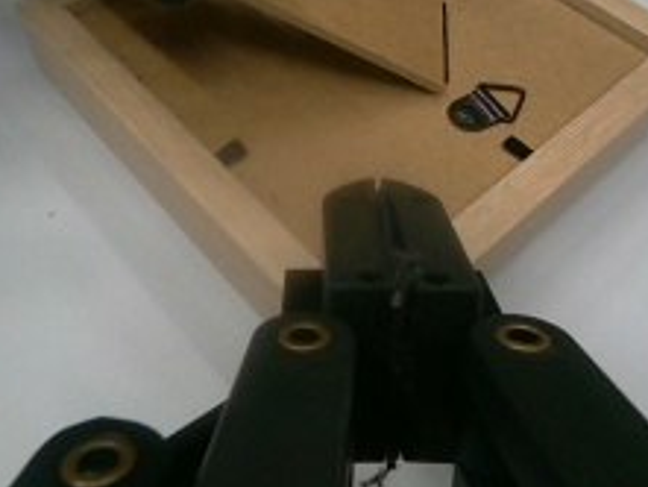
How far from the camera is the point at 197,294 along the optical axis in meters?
0.15

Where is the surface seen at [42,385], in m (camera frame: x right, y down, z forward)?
(-0.059, 0.030, 0.134)

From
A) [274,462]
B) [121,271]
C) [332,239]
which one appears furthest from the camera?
[121,271]

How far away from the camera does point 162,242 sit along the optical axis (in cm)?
15.3

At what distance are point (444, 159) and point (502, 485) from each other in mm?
82

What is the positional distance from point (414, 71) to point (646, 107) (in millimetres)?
53

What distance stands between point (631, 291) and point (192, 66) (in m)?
0.12

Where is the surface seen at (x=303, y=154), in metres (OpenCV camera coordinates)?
(-0.004, -0.019, 0.133)

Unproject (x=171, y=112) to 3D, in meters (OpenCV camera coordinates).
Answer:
(-0.034, -0.029, 0.139)

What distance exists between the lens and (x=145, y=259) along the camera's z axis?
0.15m

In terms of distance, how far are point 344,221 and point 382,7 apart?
0.08m

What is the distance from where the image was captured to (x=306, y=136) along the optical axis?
0.453ft

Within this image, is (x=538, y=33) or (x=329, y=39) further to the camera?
(x=538, y=33)

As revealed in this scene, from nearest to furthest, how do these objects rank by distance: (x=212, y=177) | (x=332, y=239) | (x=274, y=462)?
(x=274, y=462) → (x=332, y=239) → (x=212, y=177)

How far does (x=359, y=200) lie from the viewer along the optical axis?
92mm

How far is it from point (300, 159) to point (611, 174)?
0.297 feet

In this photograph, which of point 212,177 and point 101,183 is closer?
point 212,177

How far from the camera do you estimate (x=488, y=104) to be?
0.14 m

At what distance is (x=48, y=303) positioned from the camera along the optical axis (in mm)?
144

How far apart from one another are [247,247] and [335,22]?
0.183 ft

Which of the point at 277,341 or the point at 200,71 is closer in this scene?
the point at 277,341

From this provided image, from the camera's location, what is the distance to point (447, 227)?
0.284ft

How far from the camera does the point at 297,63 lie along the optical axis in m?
0.15
